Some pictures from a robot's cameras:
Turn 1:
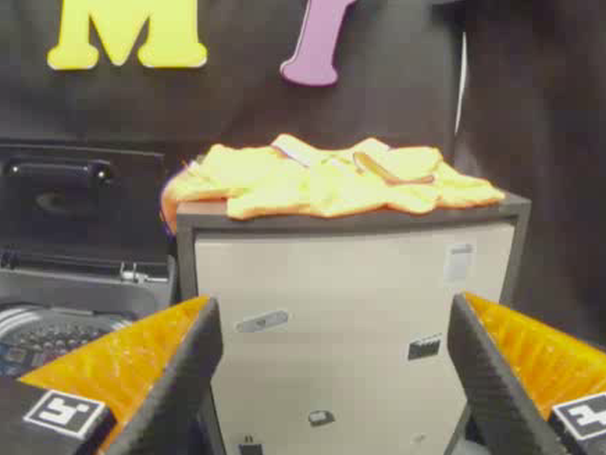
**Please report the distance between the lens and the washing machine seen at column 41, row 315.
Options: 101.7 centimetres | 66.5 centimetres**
66.5 centimetres

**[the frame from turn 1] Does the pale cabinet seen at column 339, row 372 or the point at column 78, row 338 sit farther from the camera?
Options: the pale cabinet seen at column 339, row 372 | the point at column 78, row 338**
the point at column 78, row 338

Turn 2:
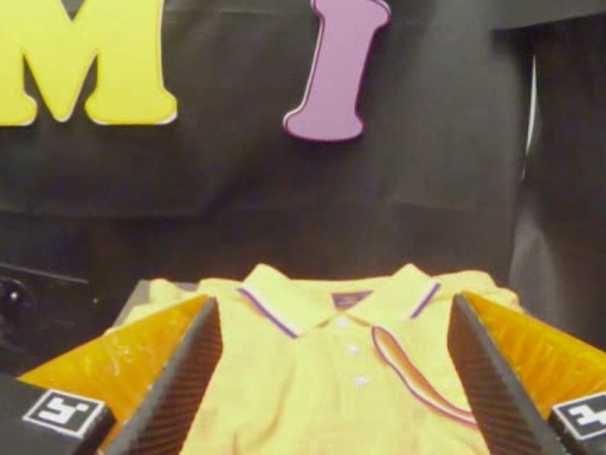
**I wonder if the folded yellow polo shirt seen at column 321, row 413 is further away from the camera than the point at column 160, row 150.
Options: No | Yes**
No

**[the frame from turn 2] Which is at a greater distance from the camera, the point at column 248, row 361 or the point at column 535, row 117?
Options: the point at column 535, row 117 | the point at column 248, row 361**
the point at column 535, row 117

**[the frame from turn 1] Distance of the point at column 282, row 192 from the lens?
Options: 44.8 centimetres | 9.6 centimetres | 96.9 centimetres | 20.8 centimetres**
44.8 centimetres

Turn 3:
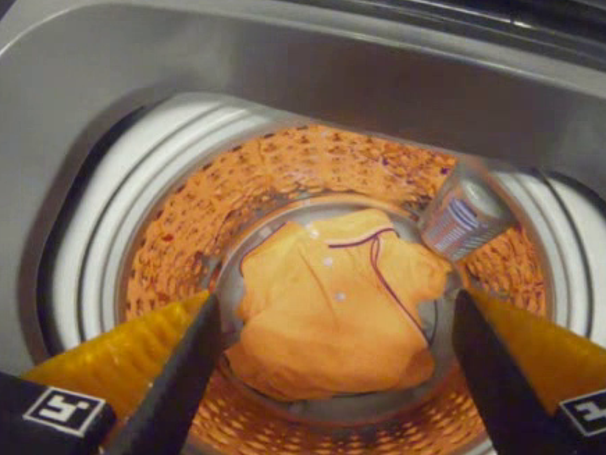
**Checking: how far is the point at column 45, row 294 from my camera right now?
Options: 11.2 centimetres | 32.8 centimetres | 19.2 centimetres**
19.2 centimetres

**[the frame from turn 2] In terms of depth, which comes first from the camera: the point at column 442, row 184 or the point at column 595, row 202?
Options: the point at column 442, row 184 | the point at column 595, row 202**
the point at column 595, row 202

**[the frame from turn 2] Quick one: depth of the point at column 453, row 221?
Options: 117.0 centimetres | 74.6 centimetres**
74.6 centimetres

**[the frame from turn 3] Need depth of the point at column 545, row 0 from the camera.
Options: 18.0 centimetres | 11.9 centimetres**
11.9 centimetres

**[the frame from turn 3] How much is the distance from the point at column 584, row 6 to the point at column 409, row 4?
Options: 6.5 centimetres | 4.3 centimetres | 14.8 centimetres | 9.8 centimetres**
6.5 centimetres

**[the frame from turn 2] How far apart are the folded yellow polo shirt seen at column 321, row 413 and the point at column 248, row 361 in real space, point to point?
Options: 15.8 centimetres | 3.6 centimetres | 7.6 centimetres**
7.6 centimetres

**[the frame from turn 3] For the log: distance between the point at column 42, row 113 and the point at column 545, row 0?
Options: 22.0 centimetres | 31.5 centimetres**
22.0 centimetres

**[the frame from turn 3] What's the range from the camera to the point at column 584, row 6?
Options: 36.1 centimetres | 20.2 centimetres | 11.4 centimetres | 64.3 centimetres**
11.4 centimetres

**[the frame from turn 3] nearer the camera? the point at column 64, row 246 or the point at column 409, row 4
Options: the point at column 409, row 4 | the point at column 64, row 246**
the point at column 409, row 4

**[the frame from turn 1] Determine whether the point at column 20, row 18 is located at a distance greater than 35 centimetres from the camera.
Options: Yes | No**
Yes

